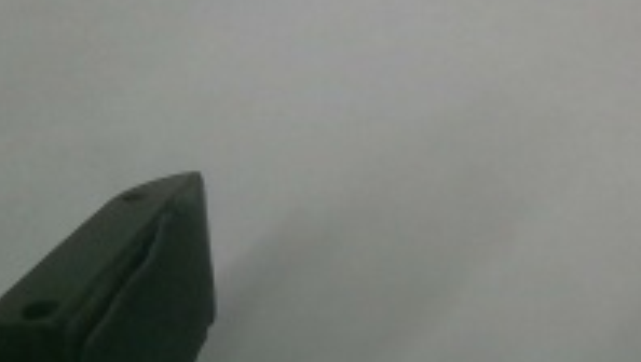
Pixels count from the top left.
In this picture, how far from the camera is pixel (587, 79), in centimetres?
Approximately 16.1 centimetres.

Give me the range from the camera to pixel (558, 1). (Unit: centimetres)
Approximately 16.7 centimetres.

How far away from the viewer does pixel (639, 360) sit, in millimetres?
Approximately 139 millimetres.

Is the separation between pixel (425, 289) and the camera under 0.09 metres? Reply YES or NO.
NO.

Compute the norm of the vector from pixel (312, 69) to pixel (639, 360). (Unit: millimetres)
Approximately 91 millimetres.

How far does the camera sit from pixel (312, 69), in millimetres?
Approximately 149 millimetres.

